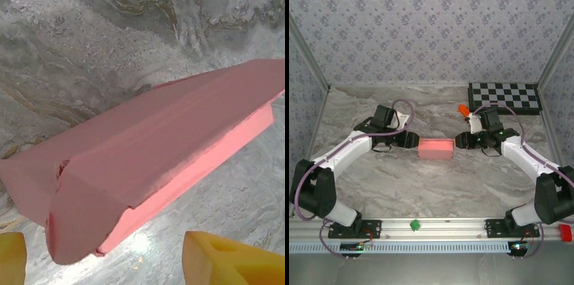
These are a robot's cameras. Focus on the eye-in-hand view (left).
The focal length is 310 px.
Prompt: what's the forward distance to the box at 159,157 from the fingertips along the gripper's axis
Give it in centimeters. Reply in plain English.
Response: Along where the gripper points, the separation between its tips and the box at 159,157 is 3.3 cm.

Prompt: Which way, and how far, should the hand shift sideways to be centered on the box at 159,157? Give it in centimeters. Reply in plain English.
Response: The sideways correction needed to align the end effector with the box at 159,157 is 2.1 cm to the right.

